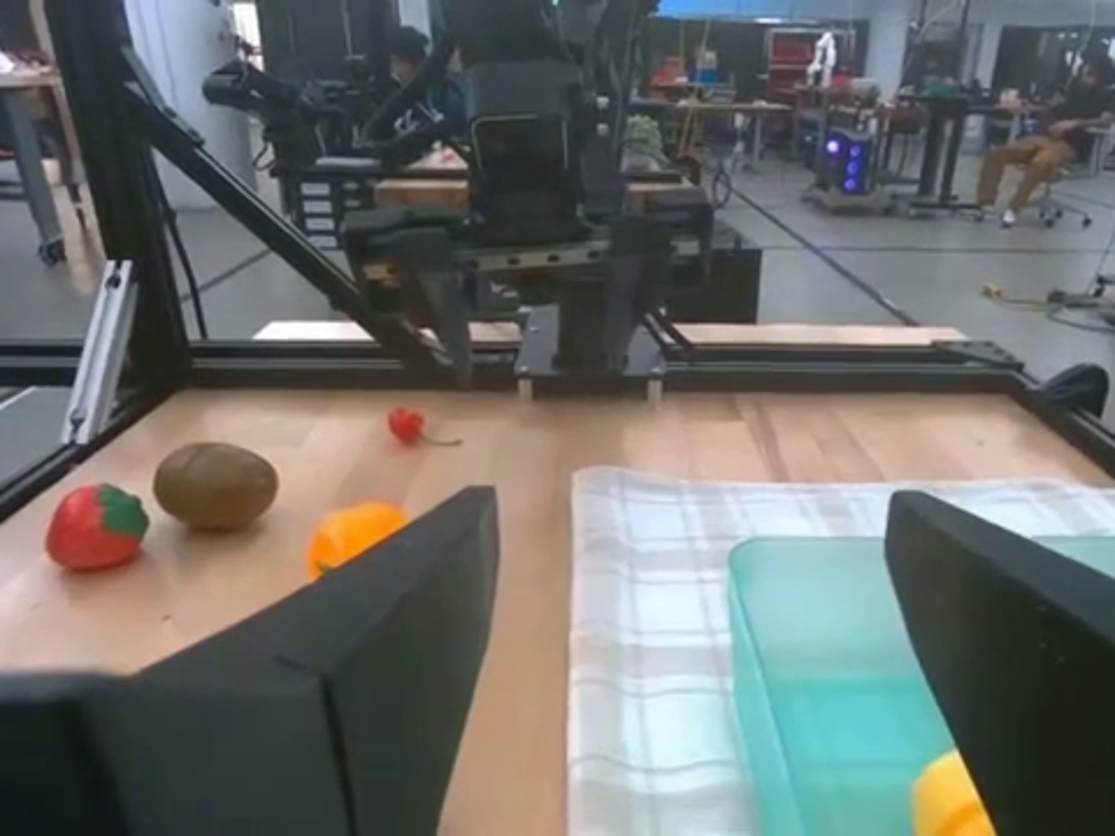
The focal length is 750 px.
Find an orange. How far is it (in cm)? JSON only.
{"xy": [356, 525], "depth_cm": 35.9}
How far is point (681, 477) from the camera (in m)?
0.507
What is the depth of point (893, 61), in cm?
481.7
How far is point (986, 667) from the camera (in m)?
0.083
